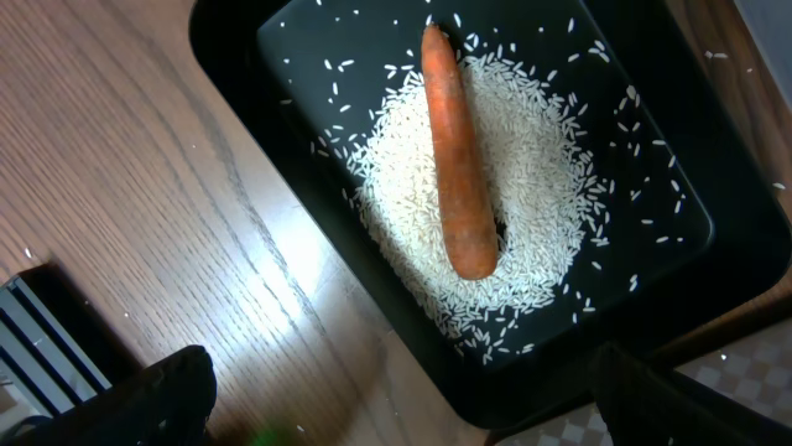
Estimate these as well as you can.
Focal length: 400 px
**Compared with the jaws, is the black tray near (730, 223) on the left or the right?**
right

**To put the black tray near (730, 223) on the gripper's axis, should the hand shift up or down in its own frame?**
down

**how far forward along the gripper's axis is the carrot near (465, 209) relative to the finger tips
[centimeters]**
11.8 centimeters

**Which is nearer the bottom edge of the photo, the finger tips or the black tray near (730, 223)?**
the finger tips

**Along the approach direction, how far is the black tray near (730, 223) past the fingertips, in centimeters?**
12.1 centimeters

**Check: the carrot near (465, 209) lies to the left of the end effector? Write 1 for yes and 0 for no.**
0

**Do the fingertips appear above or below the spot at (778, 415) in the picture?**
above

